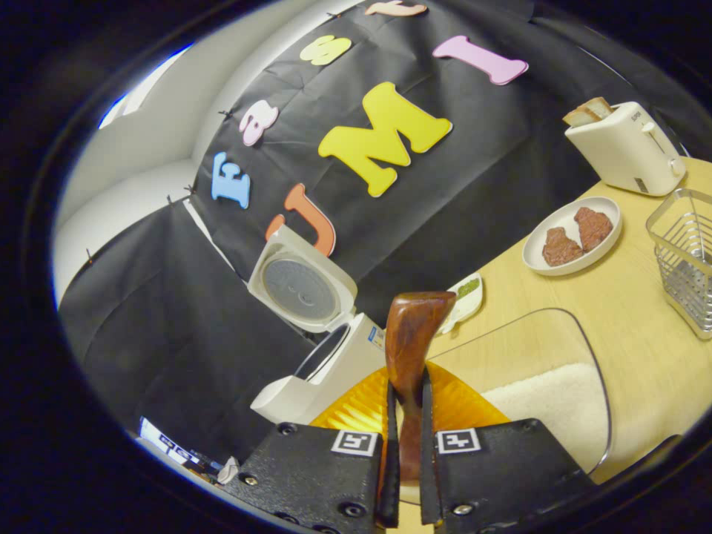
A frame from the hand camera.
depth check: the spot at x=329, y=282 vs the spot at x=311, y=166, which is farther
Answer: The spot at x=311, y=166
Identify whichever of the spot at x=385, y=182 and the spot at x=546, y=317 lies farther from the camera.
Answer: The spot at x=385, y=182
At what distance from the camera does the spot at x=472, y=360 appear?
Answer: 11.5 in
What's the camera's distance to the spot at x=268, y=195?
Answer: 31.9 in
Measure how far the spot at x=276, y=165 and the spot at x=329, y=282 are from each other.
Answer: 23.6 in
Judging from the image, how far is the spot at x=546, y=317 from the spot at x=311, y=166?
Answer: 31.4 in
Is the separation between the spot at x=276, y=165 and the camera under 47 in?
Answer: Yes
Distance from the spot at x=472, y=360 to the spot at x=385, y=182?
Answer: 23.5 in
